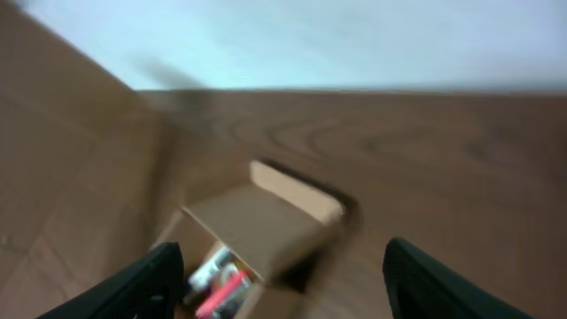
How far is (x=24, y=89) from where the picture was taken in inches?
31.67

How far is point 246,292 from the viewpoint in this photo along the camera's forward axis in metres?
0.387

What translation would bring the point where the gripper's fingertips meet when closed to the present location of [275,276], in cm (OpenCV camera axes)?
(-0.5, 9.7, 22.3)

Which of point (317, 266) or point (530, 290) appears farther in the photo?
point (317, 266)

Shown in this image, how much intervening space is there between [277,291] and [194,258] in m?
0.184

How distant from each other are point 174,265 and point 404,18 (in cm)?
35.8

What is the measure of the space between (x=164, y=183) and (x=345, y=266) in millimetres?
462

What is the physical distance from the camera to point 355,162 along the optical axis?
0.431 metres

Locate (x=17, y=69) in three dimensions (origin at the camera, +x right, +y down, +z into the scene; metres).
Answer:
(-0.727, -0.245, 0.786)

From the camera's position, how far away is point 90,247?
0.692 metres

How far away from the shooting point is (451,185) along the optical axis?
1.144 feet

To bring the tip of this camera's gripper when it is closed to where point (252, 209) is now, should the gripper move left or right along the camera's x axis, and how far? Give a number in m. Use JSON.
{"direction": "left", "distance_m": 0.043}

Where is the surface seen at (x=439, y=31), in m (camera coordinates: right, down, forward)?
(0.183, -0.146, 0.329)

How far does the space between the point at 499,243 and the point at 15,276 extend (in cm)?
114.8

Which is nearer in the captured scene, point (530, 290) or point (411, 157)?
point (530, 290)

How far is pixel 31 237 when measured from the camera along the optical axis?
0.871m

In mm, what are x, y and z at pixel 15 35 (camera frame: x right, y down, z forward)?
(-718, -331, 773)

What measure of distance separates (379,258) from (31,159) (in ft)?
3.266

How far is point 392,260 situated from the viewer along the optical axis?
0.089 metres

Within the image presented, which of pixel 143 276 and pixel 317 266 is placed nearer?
pixel 143 276

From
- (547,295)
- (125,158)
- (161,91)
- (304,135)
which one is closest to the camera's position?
(547,295)

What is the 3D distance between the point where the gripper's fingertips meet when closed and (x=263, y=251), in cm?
26.2

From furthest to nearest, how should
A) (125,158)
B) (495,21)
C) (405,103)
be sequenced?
(125,158) → (405,103) → (495,21)

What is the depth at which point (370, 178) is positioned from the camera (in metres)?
0.407

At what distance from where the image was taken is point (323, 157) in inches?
18.30

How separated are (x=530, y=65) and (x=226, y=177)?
0.477 m

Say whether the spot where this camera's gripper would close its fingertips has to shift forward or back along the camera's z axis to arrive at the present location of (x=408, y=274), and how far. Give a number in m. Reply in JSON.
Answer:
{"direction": "back", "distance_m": 0.018}
